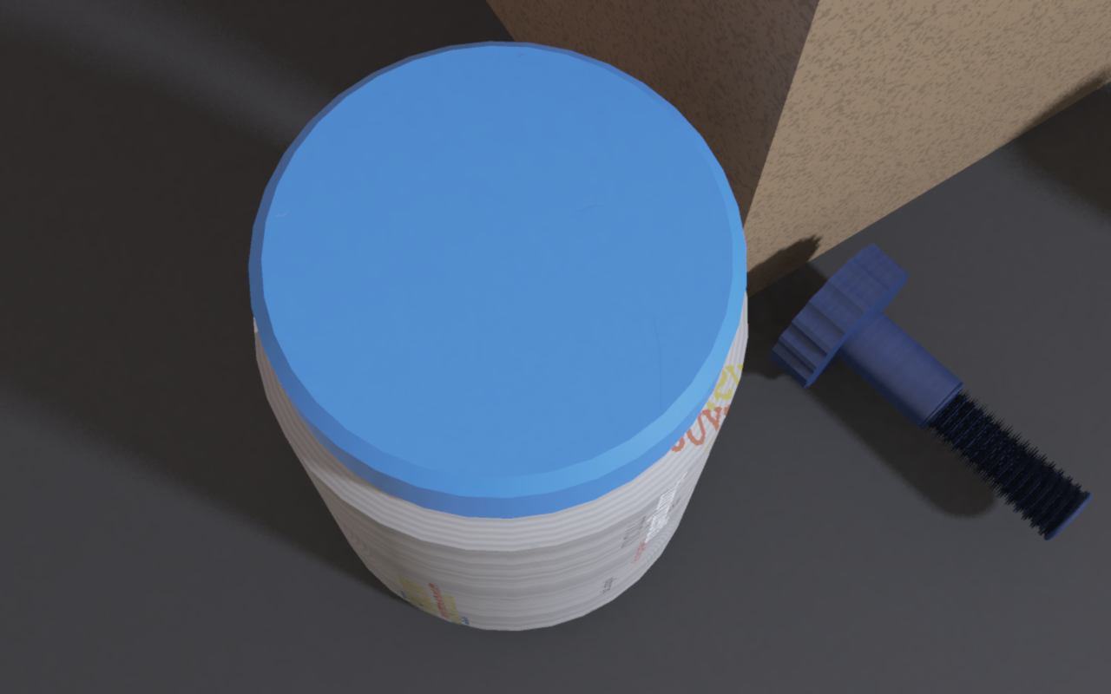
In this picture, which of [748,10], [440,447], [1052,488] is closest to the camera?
[440,447]

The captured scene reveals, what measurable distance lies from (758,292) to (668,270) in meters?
0.10

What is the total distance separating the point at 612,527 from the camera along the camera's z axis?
0.18m

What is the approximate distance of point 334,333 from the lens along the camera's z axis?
0.561 ft

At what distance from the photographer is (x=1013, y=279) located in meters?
0.28

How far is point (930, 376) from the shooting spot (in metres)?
0.25

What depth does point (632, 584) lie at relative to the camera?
0.25 m

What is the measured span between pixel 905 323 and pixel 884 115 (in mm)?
61

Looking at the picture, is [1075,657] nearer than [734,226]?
No

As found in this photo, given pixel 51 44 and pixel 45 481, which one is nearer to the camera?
pixel 45 481

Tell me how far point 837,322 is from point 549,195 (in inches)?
3.38

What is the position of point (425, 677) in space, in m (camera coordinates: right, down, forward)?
(-0.023, 0.060, 0.250)

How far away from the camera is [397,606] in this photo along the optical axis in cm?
25.4

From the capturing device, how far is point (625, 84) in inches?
7.23

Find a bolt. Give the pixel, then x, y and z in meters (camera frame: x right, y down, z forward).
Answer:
(919, 386), at (0.066, 0.007, 0.249)

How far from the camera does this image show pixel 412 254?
17.5 cm

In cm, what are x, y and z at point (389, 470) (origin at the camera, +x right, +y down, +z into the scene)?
(-2.0, 1.5, 16.7)

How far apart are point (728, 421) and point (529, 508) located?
0.10 metres
